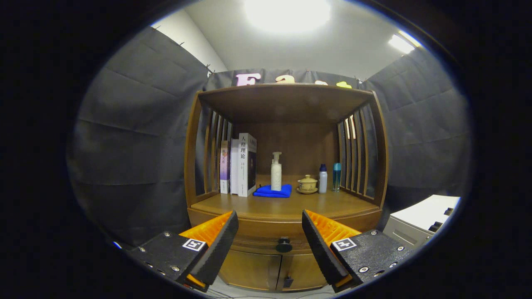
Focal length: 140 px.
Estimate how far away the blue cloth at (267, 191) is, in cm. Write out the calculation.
Actual size ≈ 13.5 cm
Edge pixels: (255, 191), (291, 191)
Size in the image = 291 - 255 = 36 px
Depth = focal length × actual size / size in the image = 140 × 13.5 / 36 = 52.5 cm
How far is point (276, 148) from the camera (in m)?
0.649
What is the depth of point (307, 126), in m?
0.640
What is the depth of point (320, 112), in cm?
48.5
